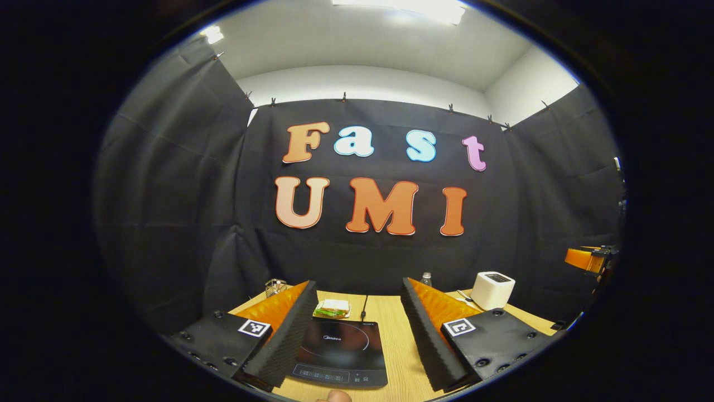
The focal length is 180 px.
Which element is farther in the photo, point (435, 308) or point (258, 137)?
point (258, 137)

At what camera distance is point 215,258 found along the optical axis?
0.689 metres

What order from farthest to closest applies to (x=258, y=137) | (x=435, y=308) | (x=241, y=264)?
(x=258, y=137), (x=241, y=264), (x=435, y=308)

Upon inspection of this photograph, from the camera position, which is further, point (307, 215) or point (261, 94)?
point (261, 94)

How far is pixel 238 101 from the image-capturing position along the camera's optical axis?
840mm

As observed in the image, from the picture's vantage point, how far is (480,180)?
3.018 ft

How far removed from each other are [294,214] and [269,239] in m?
0.248

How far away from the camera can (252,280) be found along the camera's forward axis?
34.62 inches

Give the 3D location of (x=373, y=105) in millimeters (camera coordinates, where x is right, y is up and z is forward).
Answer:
(110, 732, 1015)

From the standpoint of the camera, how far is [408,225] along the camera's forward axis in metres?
0.932

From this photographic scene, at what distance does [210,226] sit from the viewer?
688 mm

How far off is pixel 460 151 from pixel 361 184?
0.675m

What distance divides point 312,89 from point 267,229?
5.311ft

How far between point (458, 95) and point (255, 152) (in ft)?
7.196

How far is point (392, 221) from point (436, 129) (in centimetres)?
71.4

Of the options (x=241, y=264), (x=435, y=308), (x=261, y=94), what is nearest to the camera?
(x=435, y=308)

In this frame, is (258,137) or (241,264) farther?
(258,137)

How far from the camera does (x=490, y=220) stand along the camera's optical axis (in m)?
0.887

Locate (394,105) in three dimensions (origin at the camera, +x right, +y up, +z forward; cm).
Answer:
(24.9, 74.4, 100.9)

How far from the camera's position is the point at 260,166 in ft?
3.245

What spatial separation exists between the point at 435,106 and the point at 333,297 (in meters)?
1.556

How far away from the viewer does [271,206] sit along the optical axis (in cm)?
97.9

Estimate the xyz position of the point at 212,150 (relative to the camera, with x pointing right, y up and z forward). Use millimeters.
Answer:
(-797, 332, 706)
